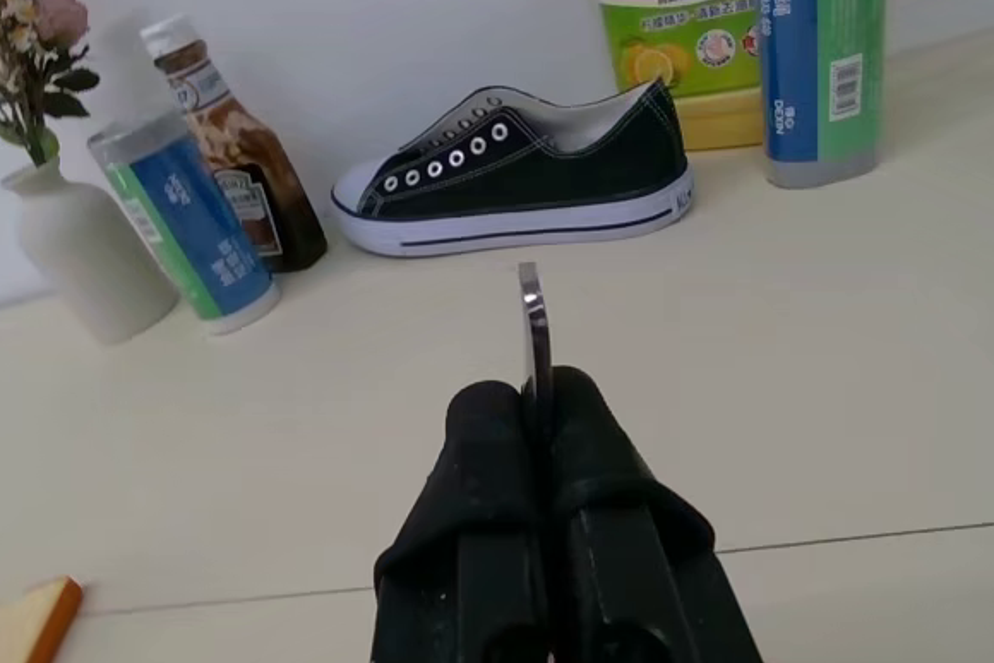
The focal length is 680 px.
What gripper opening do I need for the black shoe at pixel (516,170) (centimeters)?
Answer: 9.9
